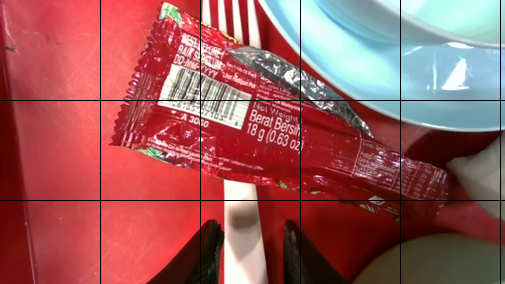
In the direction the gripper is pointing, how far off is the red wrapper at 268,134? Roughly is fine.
Estimated 2 centimetres.
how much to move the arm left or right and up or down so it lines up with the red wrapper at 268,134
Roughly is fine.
Needs 1 centimetre right and 3 centimetres up to point at the red wrapper at 268,134.
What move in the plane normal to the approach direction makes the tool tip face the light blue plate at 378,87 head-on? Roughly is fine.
About 5 centimetres right and 5 centimetres up.
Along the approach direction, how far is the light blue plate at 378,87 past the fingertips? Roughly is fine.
The light blue plate at 378,87: 3 centimetres.
